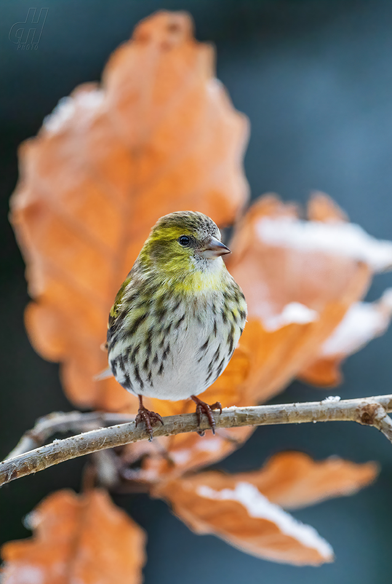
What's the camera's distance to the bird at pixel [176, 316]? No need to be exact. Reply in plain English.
The camera's distance to the bird at pixel [176, 316] comes out to 28 centimeters.
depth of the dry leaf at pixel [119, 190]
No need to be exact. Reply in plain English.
From the viewpoint of this photo, the dry leaf at pixel [119, 190] is 34 centimeters away.
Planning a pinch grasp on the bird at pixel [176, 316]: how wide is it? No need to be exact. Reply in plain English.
A gripper closing on the bird at pixel [176, 316] needs an opening of about 5 centimeters.
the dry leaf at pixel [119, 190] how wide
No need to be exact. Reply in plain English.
The physical width of the dry leaf at pixel [119, 190] comes out to 9 centimeters.
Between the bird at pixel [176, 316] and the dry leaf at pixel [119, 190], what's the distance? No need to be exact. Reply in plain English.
In the real scene, the bird at pixel [176, 316] and the dry leaf at pixel [119, 190] are separated by 8 centimeters, point to point.
